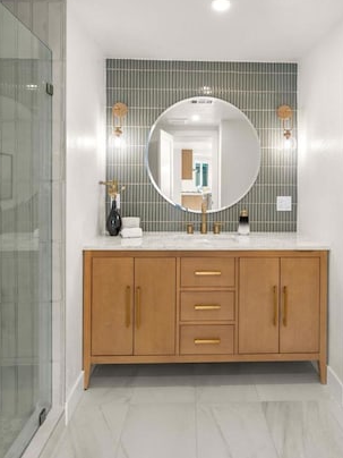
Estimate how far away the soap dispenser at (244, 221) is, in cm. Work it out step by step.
Opposite edges: (243, 208), (243, 235)
Actual size ≈ 20.4 cm
Apparent size = 235 − 208 = 27 px
Focal length ≈ 400 px
Depth = focal length × actual size / apparent size = 400 × 20.4 / 27 = 302.2 cm
